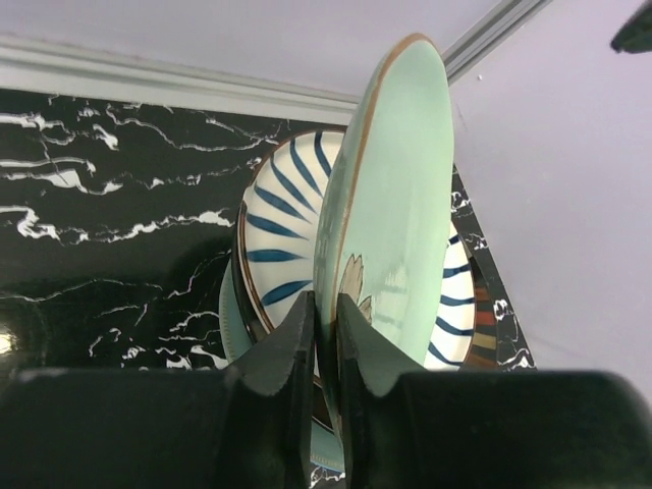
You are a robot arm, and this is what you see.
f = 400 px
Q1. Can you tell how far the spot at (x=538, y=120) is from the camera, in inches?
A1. 19.9 inches

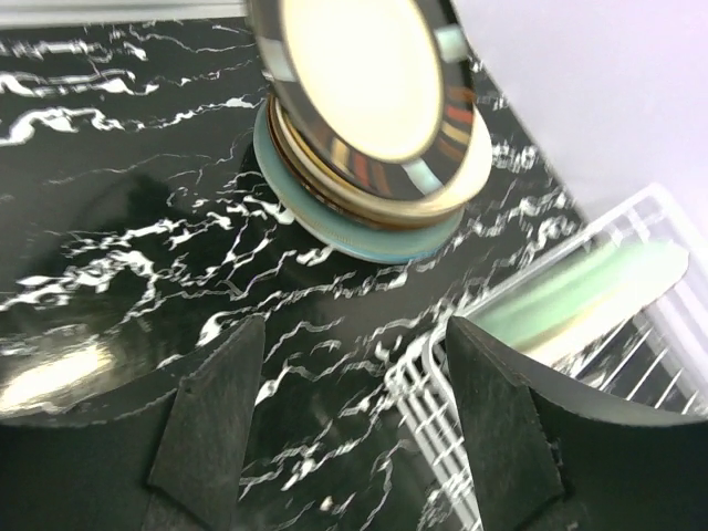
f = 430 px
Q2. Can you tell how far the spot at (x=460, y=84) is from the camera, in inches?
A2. 13.8 inches

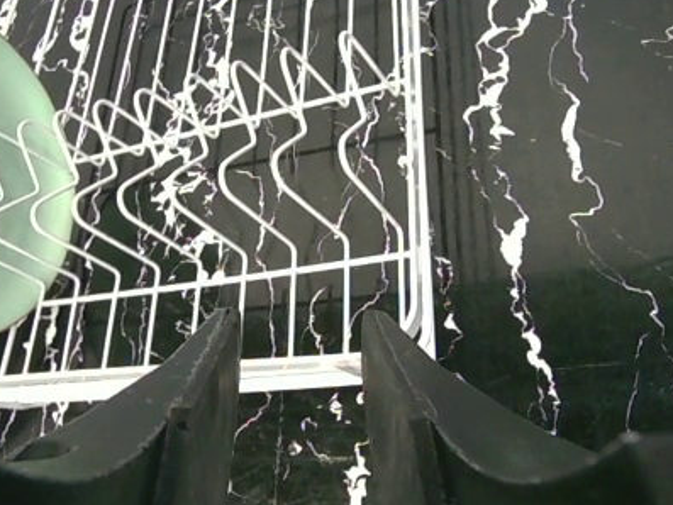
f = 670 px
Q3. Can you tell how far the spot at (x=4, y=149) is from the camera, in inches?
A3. 16.3 inches

